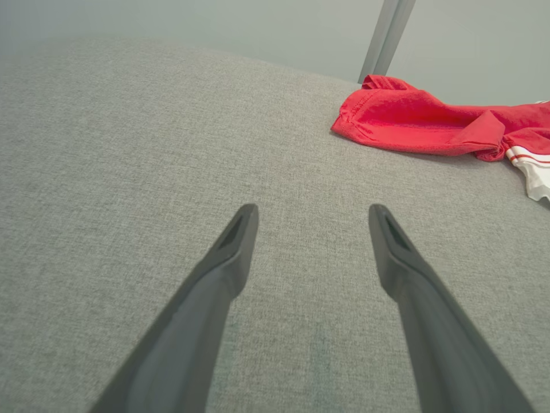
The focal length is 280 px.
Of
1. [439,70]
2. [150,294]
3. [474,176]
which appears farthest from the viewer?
[439,70]

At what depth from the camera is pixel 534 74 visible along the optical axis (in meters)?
0.633

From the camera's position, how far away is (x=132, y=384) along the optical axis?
56 millimetres

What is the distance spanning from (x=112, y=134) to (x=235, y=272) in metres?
0.198

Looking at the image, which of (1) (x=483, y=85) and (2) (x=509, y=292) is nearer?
(2) (x=509, y=292)

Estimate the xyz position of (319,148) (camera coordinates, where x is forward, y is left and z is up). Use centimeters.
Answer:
(25.0, -4.1, 5.3)

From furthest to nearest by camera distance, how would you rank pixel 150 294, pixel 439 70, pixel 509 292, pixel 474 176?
pixel 439 70 → pixel 474 176 → pixel 509 292 → pixel 150 294

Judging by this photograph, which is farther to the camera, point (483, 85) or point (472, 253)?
point (483, 85)

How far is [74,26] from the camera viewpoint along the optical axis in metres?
0.699

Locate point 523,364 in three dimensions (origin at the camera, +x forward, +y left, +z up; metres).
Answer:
(0.148, -0.147, -0.095)

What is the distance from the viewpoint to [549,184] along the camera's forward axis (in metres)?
0.242

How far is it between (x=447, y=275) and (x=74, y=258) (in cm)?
22.5

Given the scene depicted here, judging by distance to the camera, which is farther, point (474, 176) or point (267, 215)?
point (474, 176)

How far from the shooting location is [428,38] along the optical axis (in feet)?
2.053

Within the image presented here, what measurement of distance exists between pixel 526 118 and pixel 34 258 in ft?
1.561

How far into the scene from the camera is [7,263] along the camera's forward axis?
0.154 m

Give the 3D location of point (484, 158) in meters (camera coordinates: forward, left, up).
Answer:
(0.276, -0.228, 0.052)

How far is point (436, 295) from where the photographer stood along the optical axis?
65 millimetres

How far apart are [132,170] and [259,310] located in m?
0.132

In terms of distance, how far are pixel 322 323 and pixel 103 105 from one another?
0.251 metres

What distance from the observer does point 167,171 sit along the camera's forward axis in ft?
0.681

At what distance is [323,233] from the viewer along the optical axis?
0.188 m

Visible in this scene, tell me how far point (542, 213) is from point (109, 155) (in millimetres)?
374
